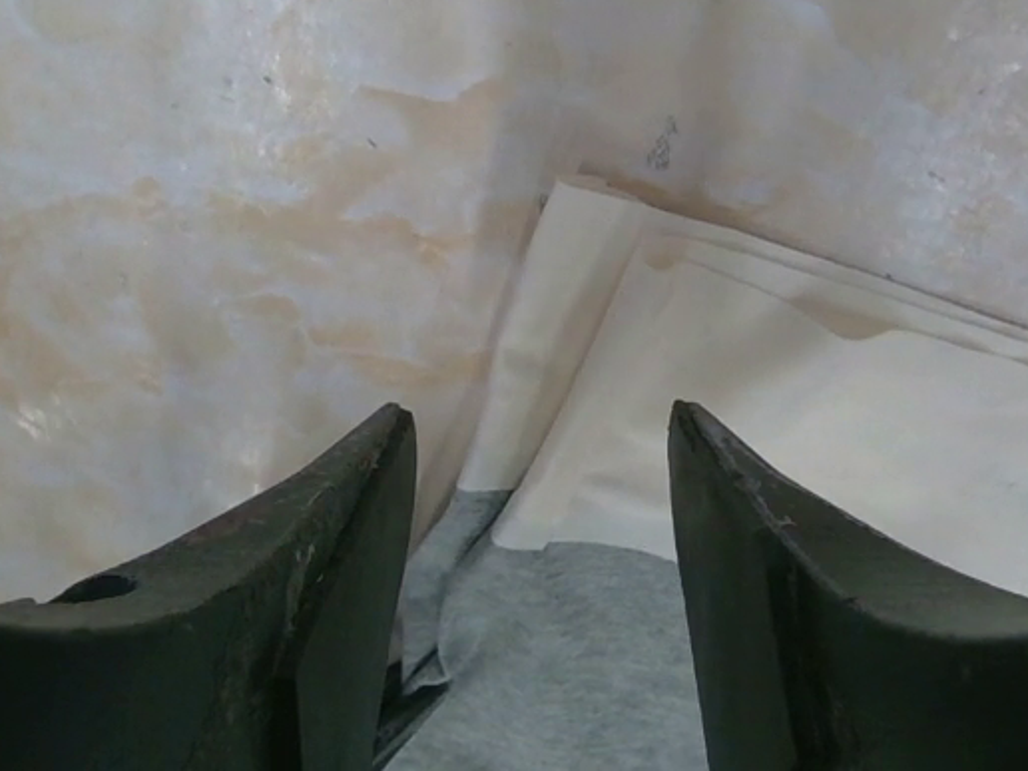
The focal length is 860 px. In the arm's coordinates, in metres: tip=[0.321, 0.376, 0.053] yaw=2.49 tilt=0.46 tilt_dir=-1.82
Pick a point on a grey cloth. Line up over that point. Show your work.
Grey cloth: at (548, 630)
Going straight down, the gripper lands at: (574, 331)
Gap right in the image ~ -0.005 m
Gap up in the image ~ -0.081 m
Image right, in the arm's axes = (cos(yaw), sin(yaw)) = (cos(2.49), sin(2.49)) = (-0.795, 0.606)
Image up, in the arm's axes = (-sin(yaw), cos(yaw)) = (-0.606, -0.795)
Move = gap right * image right + gap up * image up = -0.005 * (-0.795, 0.606) + (-0.081) * (-0.606, -0.795) = (0.053, 0.061) m
Target = tip + move = (0.321, 0.376) + (0.053, 0.061) = (0.374, 0.437) m
Distance to move = sqrt(0.053**2 + 0.061**2) = 0.081 m
Lined up to begin with (within 0.02 m)? 0.081 >= 0.02, so no
